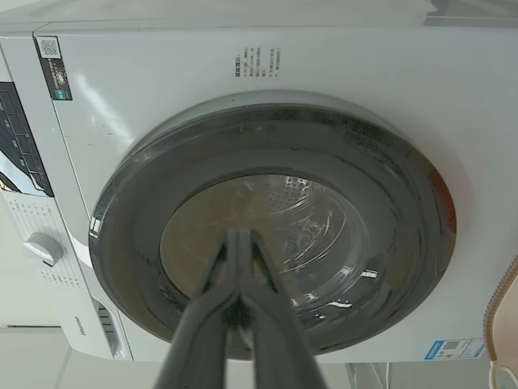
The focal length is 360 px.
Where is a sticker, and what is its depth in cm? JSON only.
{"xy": [257, 62], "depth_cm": 37.6}
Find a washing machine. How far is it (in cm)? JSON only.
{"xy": [141, 118], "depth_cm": 41.5}
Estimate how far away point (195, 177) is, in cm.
41.5
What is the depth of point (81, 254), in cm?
55.1
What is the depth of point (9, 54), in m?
0.38
